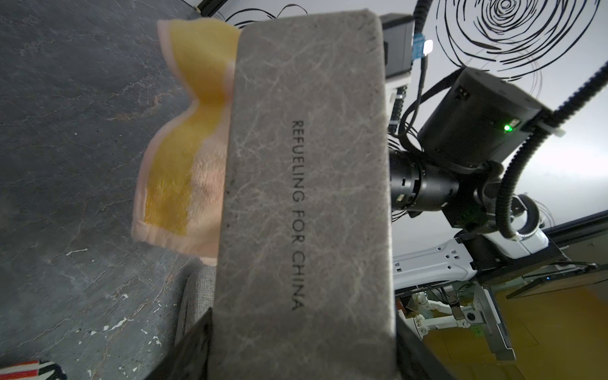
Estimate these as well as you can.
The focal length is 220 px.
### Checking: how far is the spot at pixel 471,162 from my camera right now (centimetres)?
Approx. 18.4 cm

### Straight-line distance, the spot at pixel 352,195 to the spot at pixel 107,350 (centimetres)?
Approx. 25.7 cm

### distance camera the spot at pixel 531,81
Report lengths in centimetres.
Approx. 55.5 cm

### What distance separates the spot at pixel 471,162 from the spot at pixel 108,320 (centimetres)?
Approx. 34.5 cm

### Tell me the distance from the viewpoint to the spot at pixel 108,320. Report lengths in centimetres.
Approx. 20.0 cm

